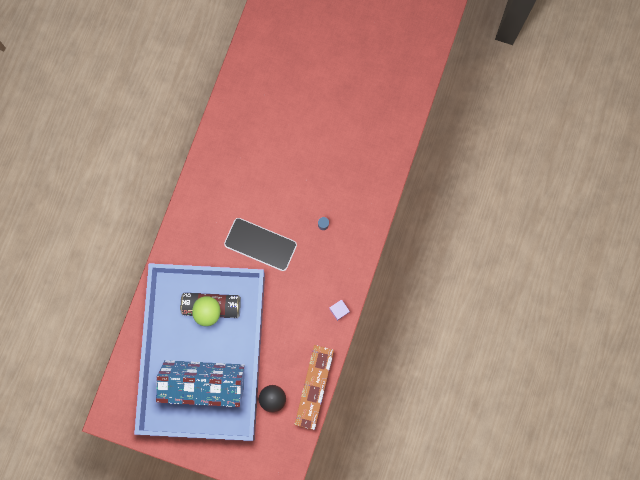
When you look at this photo, can you tell me which of the two, the spot at (458, 366) or the spot at (285, 261), is positioned farther away from the camera that took it? Reply in plain English.
The spot at (458, 366) is the farther one.
When you look at this photo, can you tell me which of the two, the spot at (592, 29) or the box near (200, 383), is positioned farther away from the camera that took it? Reply in plain English.
The spot at (592, 29) is the farther one.
When you look at this photo, can you tell me which of the two, the phone near (260, 244) or the spot at (598, 451), is positioned farther away from the camera that took it? Reply in plain English.
The spot at (598, 451) is the farther one.
